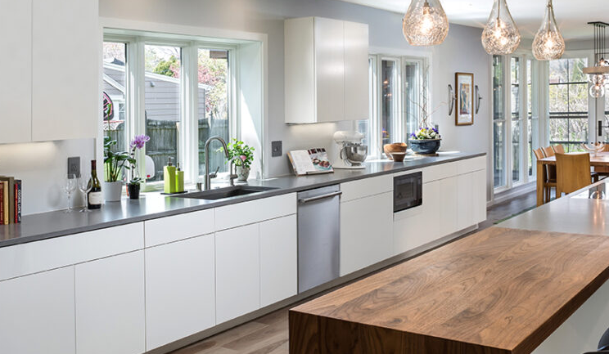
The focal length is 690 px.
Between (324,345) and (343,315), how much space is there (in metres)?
0.09

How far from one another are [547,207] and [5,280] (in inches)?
109

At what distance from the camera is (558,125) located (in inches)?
457

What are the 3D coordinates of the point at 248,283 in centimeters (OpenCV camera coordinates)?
(-37, 70, 452)

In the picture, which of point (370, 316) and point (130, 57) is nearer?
point (370, 316)

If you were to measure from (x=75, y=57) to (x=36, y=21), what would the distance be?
0.29m

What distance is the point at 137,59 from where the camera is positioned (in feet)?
15.5

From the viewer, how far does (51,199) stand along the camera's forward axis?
3.97 metres

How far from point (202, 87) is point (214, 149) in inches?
19.5

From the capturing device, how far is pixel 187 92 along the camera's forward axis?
517 cm

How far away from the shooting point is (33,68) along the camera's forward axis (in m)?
3.55

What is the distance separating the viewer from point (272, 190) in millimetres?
4731

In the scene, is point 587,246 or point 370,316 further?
point 587,246

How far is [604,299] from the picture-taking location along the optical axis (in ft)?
9.18

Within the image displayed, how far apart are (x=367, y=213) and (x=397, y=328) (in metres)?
4.12

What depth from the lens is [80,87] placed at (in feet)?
12.5

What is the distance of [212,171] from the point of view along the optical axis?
5427mm

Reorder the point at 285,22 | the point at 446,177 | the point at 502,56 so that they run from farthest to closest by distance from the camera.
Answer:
the point at 502,56
the point at 446,177
the point at 285,22

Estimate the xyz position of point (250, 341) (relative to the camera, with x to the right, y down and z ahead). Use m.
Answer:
(-0.34, 1.03, 4.27)

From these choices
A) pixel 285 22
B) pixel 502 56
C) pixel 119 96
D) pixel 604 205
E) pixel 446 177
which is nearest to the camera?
pixel 604 205

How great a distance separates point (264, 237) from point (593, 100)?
819cm

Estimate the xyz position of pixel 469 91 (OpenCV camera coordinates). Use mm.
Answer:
(2162, -1115, 8970)
